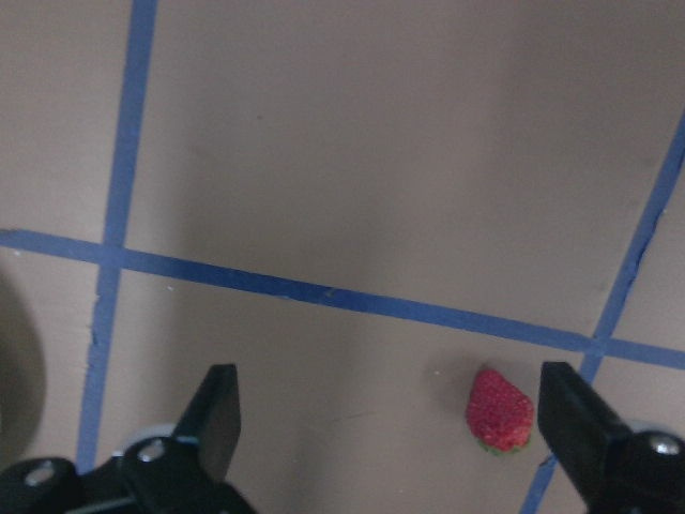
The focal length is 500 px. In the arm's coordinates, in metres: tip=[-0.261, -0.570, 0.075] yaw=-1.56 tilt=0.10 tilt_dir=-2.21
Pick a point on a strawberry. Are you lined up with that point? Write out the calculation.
Strawberry: at (498, 411)
Where the gripper would land: (364, 293)
Error right in the picture ≈ 0.058 m
Error up in the picture ≈ -0.053 m
Picture right, in the arm's axes = (cos(yaw), sin(yaw)) = (cos(-1.56), sin(-1.56)) = (0.011, -1.000)
Picture up, in the arm's axes = (-sin(yaw), cos(yaw)) = (1.000, 0.011)
Move = error right * picture right + error up * picture up = 0.058 * (0.011, -1.000) + (-0.053) * (1.000, 0.011) = (-0.052, -0.059) m
Goal = tip + move = (-0.261, -0.570) + (-0.052, -0.059) = (-0.313, -0.629) m
Distance to move = sqrt((-0.052)^2 + (-0.059)^2) = 0.079 m
Lined up (within 0.02 m)? 0.079 >= 0.02, so no
